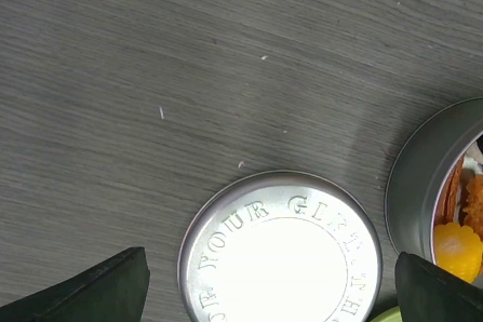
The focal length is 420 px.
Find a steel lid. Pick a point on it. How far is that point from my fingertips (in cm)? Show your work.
Where the fingertips would meet: pixel (270, 258), depth ≈ 14.9 cm
Steel lid: pixel (280, 263), depth ≈ 26.7 cm
Ahead = object depth − fingertip depth = 26.7 − 14.9 = 11.8 cm
Right of the fingertips ≈ 0.5 cm
Down from the fingertips ≈ 1.6 cm
Straight-line distance = √(ahead² + right² + down²) = √(11.8² + 0.5² + 1.6²) = 11.9 cm
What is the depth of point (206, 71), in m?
0.248
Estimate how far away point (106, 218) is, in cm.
26.0
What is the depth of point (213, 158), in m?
0.260
